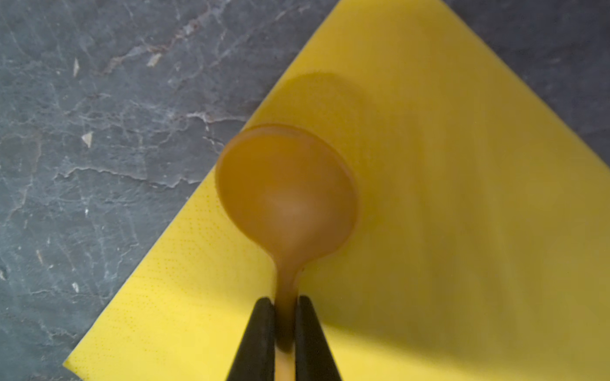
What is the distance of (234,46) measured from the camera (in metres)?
0.08

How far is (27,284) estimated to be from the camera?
0.14 meters

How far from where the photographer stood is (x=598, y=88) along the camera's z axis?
71 millimetres

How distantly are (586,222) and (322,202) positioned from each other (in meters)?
0.07

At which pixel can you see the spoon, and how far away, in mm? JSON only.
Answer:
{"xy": [286, 195], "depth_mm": 85}

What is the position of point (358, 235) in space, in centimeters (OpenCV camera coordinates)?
(1.6, 1.2, 9.4)

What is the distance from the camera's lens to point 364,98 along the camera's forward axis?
0.08 meters

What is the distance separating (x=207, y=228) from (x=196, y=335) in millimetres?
45

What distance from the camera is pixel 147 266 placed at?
0.385 feet

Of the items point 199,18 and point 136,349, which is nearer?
point 199,18

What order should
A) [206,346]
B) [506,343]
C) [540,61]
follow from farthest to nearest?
[206,346] → [506,343] → [540,61]

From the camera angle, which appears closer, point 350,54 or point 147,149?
point 350,54

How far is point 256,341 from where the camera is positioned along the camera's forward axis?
7.9cm

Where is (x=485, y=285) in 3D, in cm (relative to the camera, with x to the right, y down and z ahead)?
(5.1, 2.4, 9.1)

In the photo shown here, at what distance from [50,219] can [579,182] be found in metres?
0.18

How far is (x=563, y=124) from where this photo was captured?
74mm

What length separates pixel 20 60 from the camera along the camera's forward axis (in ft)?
0.32

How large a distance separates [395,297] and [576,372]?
5.1cm
